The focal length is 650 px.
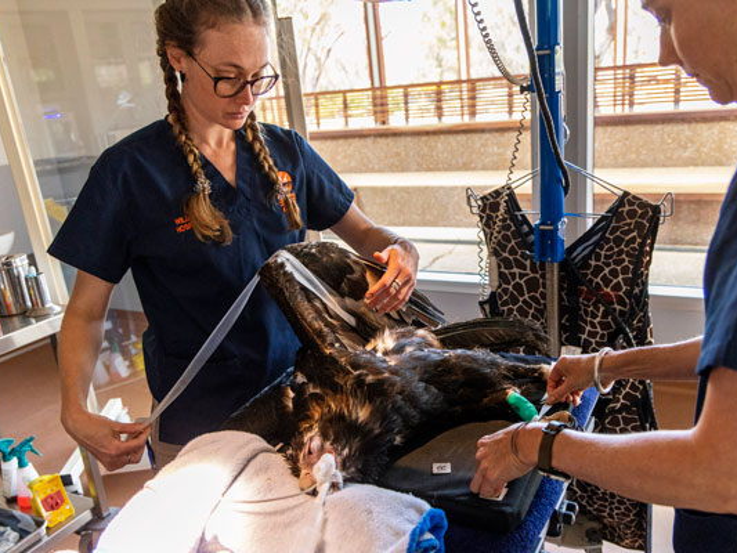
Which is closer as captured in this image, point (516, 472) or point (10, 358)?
point (516, 472)

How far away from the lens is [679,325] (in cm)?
228

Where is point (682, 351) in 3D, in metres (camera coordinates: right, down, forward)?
(0.47, 0.11, 0.94)

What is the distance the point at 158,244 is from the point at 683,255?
6.78ft

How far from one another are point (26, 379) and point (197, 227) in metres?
3.11

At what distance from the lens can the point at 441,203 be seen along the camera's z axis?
315cm

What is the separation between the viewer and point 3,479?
2.20m

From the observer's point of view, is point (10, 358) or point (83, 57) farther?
point (10, 358)

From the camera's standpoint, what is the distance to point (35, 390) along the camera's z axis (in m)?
3.68

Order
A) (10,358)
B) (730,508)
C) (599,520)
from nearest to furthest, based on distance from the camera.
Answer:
(730,508)
(599,520)
(10,358)

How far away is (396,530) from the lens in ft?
2.65

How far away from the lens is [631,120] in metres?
2.45

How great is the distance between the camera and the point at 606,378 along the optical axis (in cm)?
107

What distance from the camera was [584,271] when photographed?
1.78m

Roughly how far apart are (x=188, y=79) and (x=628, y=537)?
1.68 m

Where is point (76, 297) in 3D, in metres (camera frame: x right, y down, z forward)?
(-0.57, 0.04, 1.28)

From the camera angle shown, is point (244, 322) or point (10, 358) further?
point (10, 358)

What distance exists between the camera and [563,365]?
1.11m

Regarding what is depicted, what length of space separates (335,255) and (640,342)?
3.20 ft

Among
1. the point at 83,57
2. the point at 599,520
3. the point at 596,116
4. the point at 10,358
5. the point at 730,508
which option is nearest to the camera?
the point at 730,508

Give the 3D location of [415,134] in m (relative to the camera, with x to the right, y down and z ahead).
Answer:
(0.22, -0.67, 3.05)

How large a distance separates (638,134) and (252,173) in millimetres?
1711

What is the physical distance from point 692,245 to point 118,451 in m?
2.24
